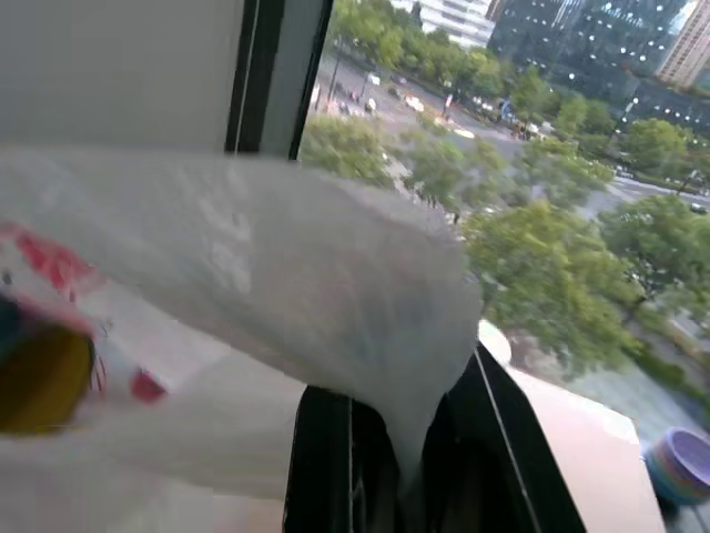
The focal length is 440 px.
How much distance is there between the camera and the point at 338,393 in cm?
6.4

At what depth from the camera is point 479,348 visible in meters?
0.07

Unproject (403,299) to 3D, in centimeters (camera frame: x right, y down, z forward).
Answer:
(0.9, 0.5, 7.0)

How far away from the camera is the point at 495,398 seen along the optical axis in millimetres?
64

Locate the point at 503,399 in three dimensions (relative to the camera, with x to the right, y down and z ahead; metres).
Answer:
(0.023, 0.020, 0.064)

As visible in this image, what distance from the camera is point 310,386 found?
6.8 cm

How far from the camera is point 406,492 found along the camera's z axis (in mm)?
65

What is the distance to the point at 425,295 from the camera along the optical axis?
0.07 meters

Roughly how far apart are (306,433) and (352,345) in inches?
0.56

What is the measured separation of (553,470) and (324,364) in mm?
35

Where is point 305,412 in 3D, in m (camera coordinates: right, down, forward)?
(-0.006, 0.021, 0.063)

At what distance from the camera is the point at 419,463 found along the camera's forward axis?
6.4 centimetres

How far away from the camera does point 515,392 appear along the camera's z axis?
0.219 ft

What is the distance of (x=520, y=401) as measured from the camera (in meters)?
0.07
